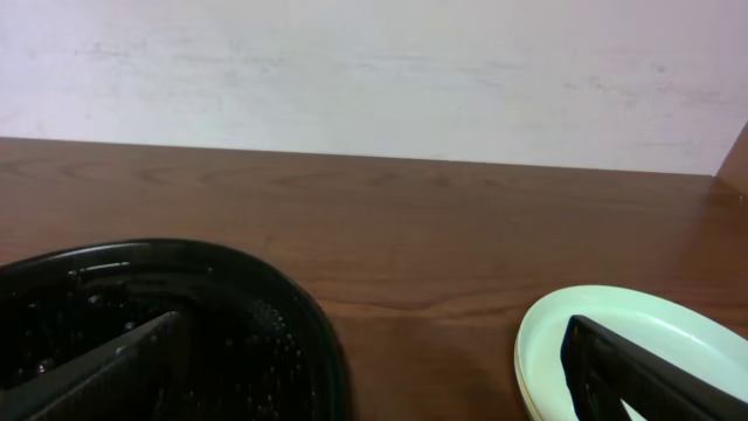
[request] Where does the plate seen at [666, 328] sit, left or right, with respect to the gripper?
[reply] right
[request] How far forward must the end effector still travel before its fingertips draw even with the plate seen at [666, 328]?
[reply] about 0.167 metres
